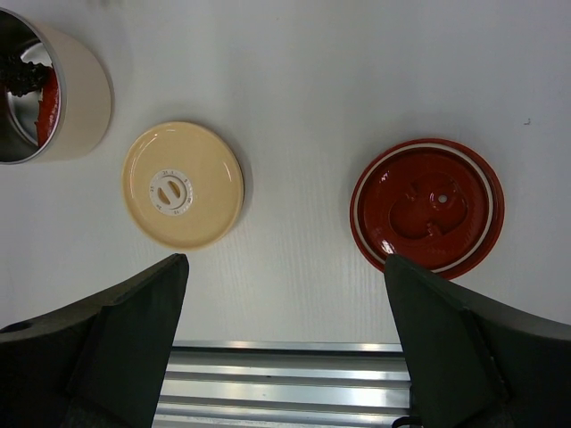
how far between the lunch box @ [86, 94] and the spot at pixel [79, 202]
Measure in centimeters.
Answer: Roughly 11.4 centimetres
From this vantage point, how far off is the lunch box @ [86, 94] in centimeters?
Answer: Roughly 28.0 centimetres
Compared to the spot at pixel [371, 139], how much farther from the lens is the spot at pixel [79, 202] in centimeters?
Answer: Roughly 5.8 centimetres
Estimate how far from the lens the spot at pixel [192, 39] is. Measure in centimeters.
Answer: Roughly 29.3 centimetres
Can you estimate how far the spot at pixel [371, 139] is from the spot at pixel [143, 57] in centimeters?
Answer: Roughly 21.0 centimetres
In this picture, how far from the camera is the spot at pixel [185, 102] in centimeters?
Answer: Roughly 30.4 centimetres
